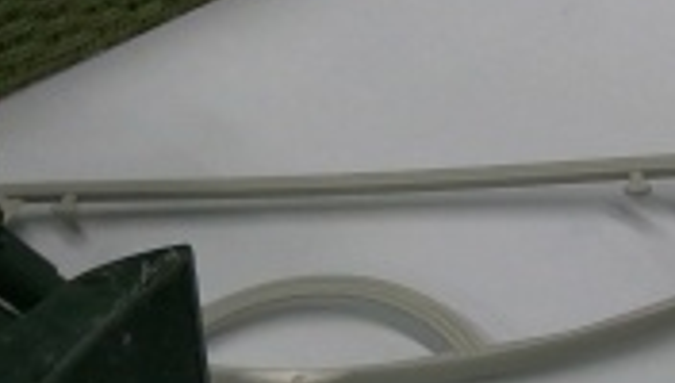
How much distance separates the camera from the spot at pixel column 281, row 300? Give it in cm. 30.7 cm
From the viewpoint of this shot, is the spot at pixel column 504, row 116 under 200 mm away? No
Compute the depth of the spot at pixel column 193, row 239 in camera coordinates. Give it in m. 0.349 m
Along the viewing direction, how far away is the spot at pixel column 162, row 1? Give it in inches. 19.3 in
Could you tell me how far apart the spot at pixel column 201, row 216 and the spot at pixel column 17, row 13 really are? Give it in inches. 6.5 in
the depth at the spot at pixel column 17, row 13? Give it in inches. 17.7 in
